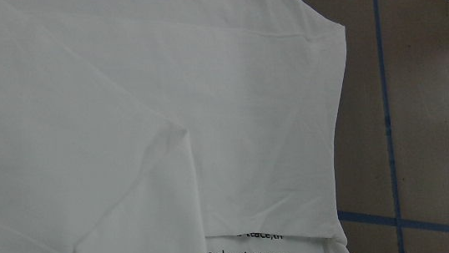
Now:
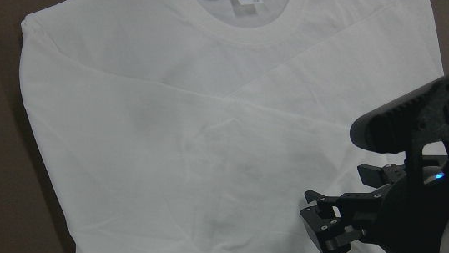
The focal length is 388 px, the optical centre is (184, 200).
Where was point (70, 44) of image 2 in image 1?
out of view
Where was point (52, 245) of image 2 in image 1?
out of view
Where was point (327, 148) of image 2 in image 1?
[146, 147]
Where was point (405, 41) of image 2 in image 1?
[303, 81]
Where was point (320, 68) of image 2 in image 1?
[185, 52]
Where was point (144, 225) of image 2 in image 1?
out of view
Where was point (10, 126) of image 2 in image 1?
out of view
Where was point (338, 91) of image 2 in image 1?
[196, 89]
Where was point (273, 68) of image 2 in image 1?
[118, 16]
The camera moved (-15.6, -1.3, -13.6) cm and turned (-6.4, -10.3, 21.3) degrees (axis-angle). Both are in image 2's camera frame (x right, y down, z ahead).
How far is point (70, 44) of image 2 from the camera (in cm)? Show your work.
In image 1: out of view, so can't triangulate
Depth by eye ≈ 37.9 cm
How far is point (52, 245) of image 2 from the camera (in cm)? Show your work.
In image 1: out of view, so can't triangulate
Depth by eye ≈ 33.6 cm
